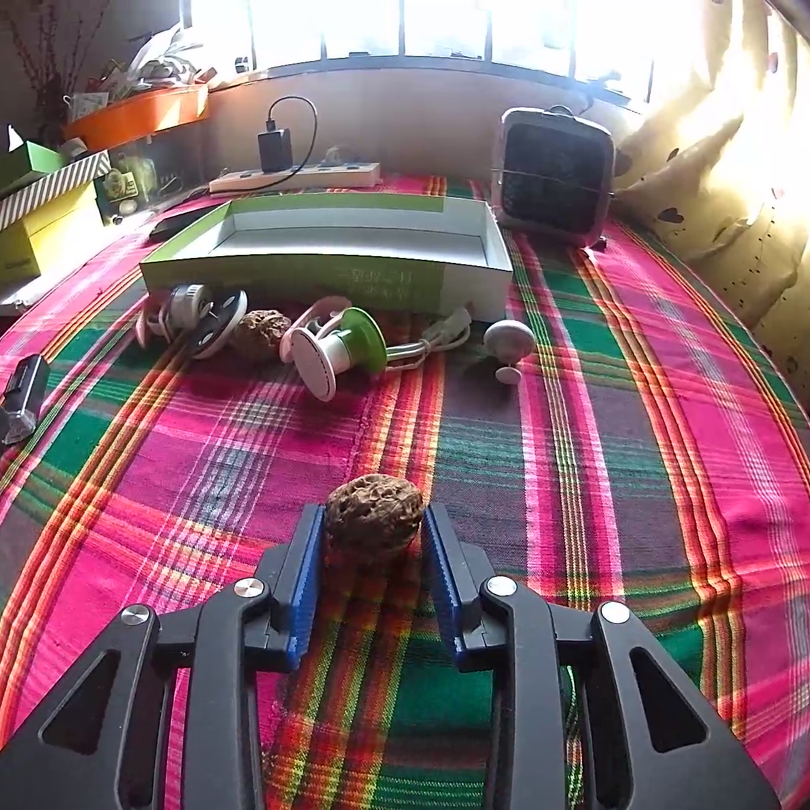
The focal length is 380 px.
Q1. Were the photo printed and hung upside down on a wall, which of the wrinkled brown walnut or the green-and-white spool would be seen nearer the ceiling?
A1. The wrinkled brown walnut

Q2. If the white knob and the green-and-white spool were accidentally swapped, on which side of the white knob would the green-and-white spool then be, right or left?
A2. Right

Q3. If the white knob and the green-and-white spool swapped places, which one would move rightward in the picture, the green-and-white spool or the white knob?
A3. The green-and-white spool

